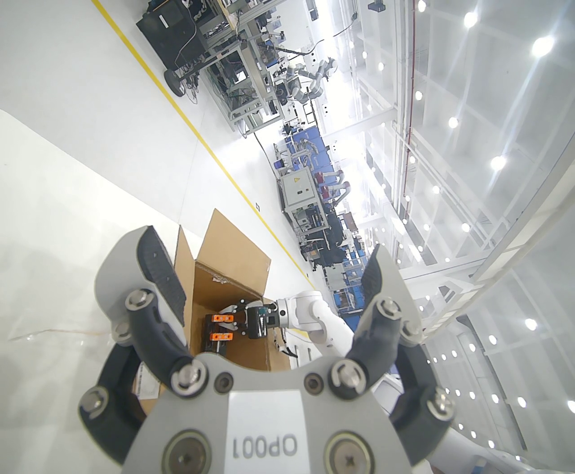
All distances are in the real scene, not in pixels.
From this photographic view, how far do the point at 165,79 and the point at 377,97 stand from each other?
6.042m

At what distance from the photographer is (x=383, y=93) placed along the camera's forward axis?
5.804 metres

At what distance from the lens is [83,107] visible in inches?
43.01

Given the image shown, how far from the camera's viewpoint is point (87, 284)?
1.199 feet

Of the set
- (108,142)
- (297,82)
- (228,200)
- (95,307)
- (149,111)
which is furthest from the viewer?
(297,82)

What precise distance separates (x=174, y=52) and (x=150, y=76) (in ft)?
1.409

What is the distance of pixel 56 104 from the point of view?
3.113 ft

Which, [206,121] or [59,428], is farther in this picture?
[206,121]

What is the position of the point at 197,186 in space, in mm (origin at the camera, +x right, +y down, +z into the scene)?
(-696, -433, 1977)

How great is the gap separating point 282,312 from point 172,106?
7.275 ft

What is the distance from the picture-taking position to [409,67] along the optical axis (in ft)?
15.513

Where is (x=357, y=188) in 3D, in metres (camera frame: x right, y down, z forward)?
(2.740, -1.452, 6.950)

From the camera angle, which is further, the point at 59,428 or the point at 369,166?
the point at 369,166

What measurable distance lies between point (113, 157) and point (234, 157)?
209.1cm

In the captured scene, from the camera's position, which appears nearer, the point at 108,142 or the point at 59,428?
the point at 59,428

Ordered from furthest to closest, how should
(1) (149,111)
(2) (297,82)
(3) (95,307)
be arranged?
1. (2) (297,82)
2. (1) (149,111)
3. (3) (95,307)

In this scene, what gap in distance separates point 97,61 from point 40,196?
155.8 cm

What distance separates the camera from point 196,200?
189.5cm

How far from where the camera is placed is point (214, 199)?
2.213 meters

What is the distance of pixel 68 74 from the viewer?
1.036 m

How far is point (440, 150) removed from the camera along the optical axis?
15.131ft

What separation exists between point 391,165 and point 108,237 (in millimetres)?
7604

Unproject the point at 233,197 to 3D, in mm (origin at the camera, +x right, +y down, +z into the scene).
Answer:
(-492, -445, 2687)
